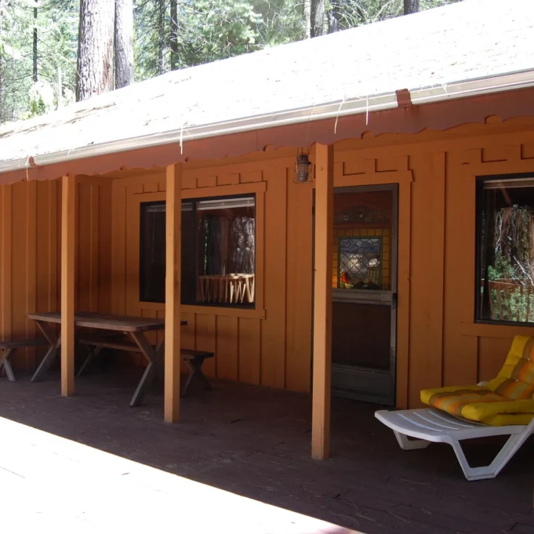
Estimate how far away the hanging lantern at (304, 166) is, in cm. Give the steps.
Edge pixels: (304, 149), (300, 183)
True span ≈ 27.2 cm
Span in pixels = √((304 - 300)² + (183 - 149)²) = 34 px
Focal length ≈ 640 px
Distance from the camera = focal length · true span / span in pixels = 640 · 27.2 / 34 = 512.0 cm
